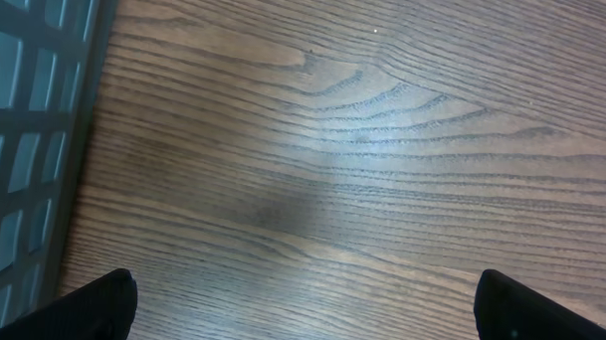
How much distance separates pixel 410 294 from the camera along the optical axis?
9.38 inches

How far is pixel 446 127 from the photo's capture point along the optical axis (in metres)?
0.227

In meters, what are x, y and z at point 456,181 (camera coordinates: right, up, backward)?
(0.110, -0.008, -0.232)

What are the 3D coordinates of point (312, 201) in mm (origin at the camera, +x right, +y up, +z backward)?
(7, -22, -226)

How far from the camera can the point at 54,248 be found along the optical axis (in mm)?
192

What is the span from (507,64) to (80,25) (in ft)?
0.859

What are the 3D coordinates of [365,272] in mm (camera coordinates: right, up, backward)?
(45, -75, -234)

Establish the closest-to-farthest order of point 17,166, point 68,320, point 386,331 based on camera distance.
point 68,320
point 17,166
point 386,331

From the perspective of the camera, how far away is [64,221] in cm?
20.0

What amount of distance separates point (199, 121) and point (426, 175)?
16.1cm

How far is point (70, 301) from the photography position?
7.1cm

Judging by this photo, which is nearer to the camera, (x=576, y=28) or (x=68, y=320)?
(x=68, y=320)

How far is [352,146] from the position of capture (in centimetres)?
22.4

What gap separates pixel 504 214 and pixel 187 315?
0.793ft

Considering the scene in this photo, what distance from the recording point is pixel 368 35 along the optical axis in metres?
0.217

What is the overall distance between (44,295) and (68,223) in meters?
0.045

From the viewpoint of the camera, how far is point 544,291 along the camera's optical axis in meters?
0.246

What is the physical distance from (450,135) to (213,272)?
19.3cm

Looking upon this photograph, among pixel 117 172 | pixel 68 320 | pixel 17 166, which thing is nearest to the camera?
pixel 68 320

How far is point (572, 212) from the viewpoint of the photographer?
0.240m

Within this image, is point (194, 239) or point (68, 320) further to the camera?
point (194, 239)

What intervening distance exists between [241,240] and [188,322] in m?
0.072
